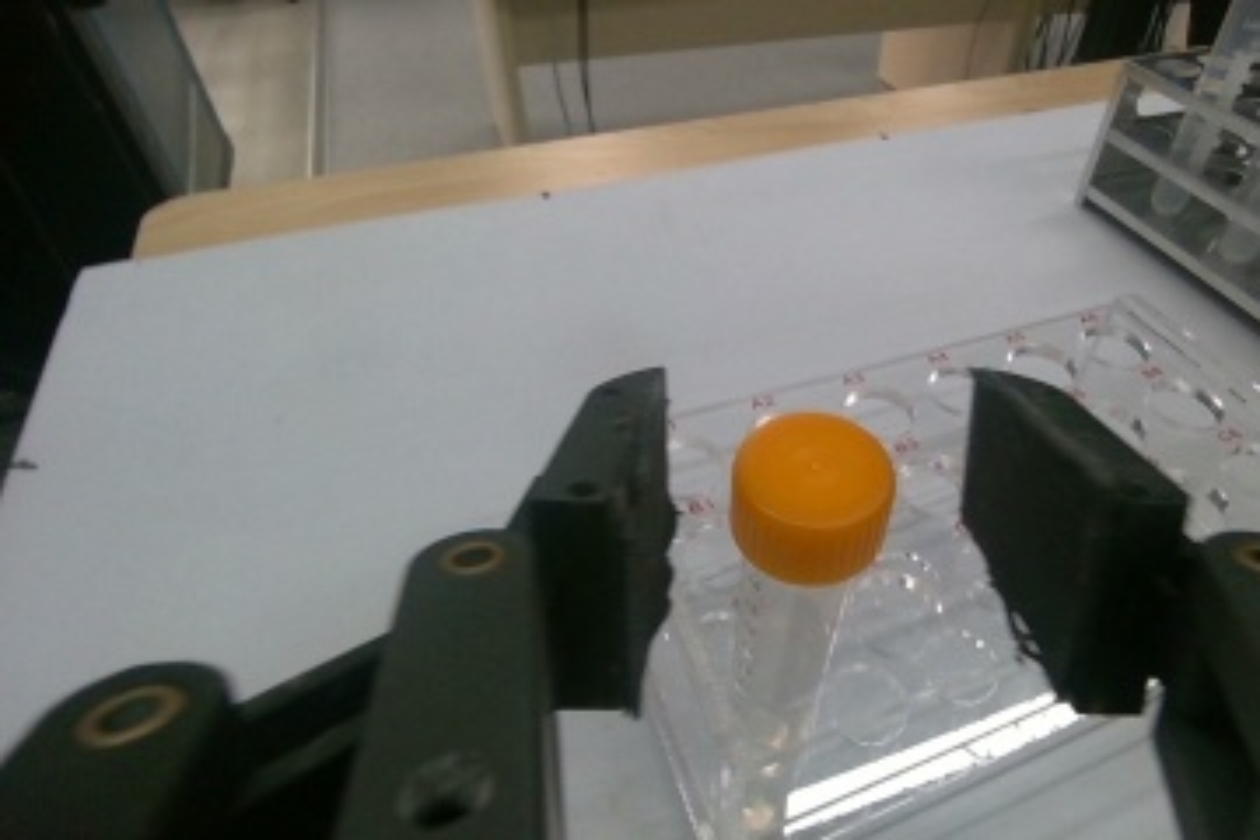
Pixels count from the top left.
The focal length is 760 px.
**Find the true width of the orange cap located at (810, 467).**
Around 0.019 m across.

